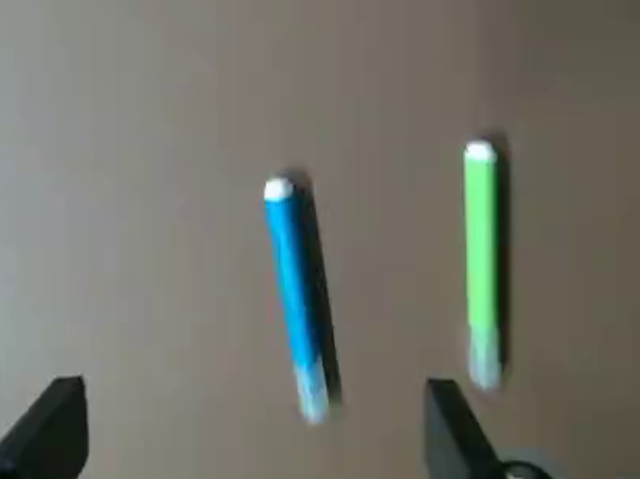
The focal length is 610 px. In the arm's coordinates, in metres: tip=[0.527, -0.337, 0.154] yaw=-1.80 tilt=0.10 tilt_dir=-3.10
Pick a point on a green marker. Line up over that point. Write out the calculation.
Green marker: at (481, 155)
Where the gripper would land: (268, 227)
Offset right in the picture ≈ 0.102 m
Offset up in the picture ≈ 0.034 m
Picture right, in the arm's axes = (cos(yaw), sin(yaw)) = (cos(-1.80), sin(-1.80)) = (-0.227, -0.974)
Picture up, in the arm's axes = (-sin(yaw), cos(yaw)) = (0.974, -0.227)
Move = offset right · picture right + offset up · picture up = 0.102 · (-0.227, -0.974) + 0.034 · (0.974, -0.227) = (0.010, -0.107) m
Target = tip + move = (0.527, -0.337) + (0.010, -0.107) = (0.537, -0.444) m
Distance to move = √(0.010² + (-0.107)²) = 0.107 m
Lined up before moving (within 0.02 m)? 0.107 ≥ 0.02, so no
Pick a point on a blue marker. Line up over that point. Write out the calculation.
Blue marker: at (282, 202)
Where the gripper would land: (268, 227)
Offset right in the picture ≈ 0.007 m
Offset up in the picture ≈ 0.012 m
Picture right, in the arm's axes = (cos(yaw), sin(yaw)) = (cos(-1.80), sin(-1.80)) = (-0.227, -0.974)
Picture up, in the arm's axes = (-sin(yaw), cos(yaw)) = (0.974, -0.227)
Move = offset right · picture right + offset up · picture up = 0.007 · (-0.227, -0.974) + 0.012 · (0.974, -0.227) = (0.010, -0.010) m
Target = tip + move = (0.527, -0.337) + (0.010, -0.010) = (0.537, -0.347) m
Distance to move = √(0.010² + (-0.010)²) = 0.014 m
Lined up before moving (within 0.02 m)? 0.014 < 0.02, so yes
